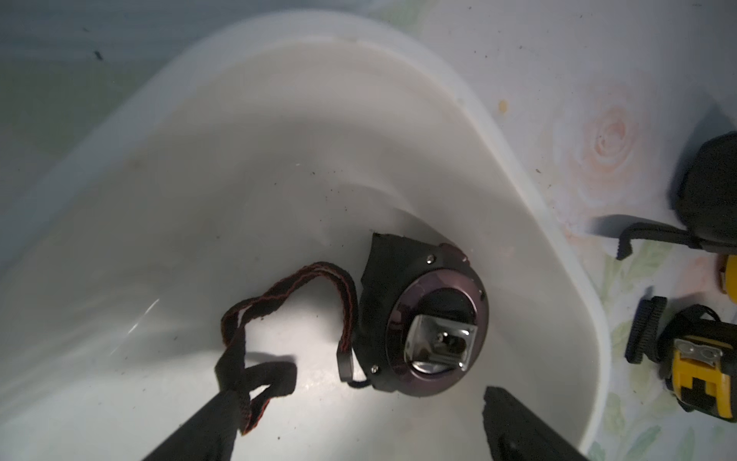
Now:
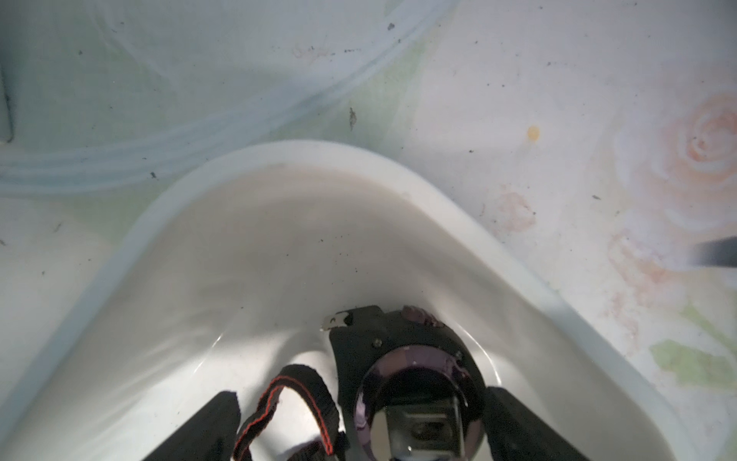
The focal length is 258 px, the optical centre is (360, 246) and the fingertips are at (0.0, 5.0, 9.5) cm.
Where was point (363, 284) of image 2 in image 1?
[352, 222]
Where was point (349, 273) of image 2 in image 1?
[336, 212]
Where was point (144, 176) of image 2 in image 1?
[87, 55]
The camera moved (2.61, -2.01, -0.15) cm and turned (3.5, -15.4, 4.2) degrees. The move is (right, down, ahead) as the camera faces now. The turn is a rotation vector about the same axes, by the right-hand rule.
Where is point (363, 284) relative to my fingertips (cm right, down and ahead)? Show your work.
In image 1: (352, 222)
Lens distortion: small
With the camera's turn undone = (352, 222) rotated by (-3.5, 15.4, -4.2) degrees = (421, 236)
Disparity in x = 421 - 363 = 58 px
Pixels from centre = 421 - 360 = 61 px
Depth = (focal length × move right - pixels from centre × move ahead) / disparity = (258 × 2.61 - 61 × (-0.15)) / 58 = (673.38 - (-9.15)) / 58 = 682.53 / 58 = 11.8 cm
Right of the camera ≈ 0.2 cm
Down from the camera ≈ 1.6 cm
From the fingertips = (right, down, depth) - fingertips = (0.2, 1.6, 11.8) - (0.0, 5.0, 9.5) = (0.2, -3.4, 2.3) cm
Between the fingers? no
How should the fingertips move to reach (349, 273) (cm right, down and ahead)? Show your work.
In image 1: (336, 212)
Lens distortion: small
With the camera's turn undone = (336, 212) rotated by (-3.5, 15.4, -4.2) degrees = (404, 227)
Disparity in x = 404 - 349 = 55 px
Pixels from centre = 404 - 360 = 44 px
Depth = (focal length × move right - pixels from centre × move ahead) / disparity = (258 × 2.61 - 44 × (-0.15)) / 55 = (673.38 - (-6.6)) / 55 = 679.98 / 55 = 12.4 cm
Right of the camera = (x - centre x) × depth / focal length = (349 - 360) × 12.4 / 258 = -0.5 cm
Down from the camera = (y - centre y) × depth / focal length = (273 - 246) × 12.4 / 258 = 1.3 cm
From the fingertips = (right, down, depth) - fingertips = (-0.5, 1.3, 12.4) - (0.0, 5.0, 9.5) = (-0.5, -3.7, 2.9) cm
Between the fingers? no
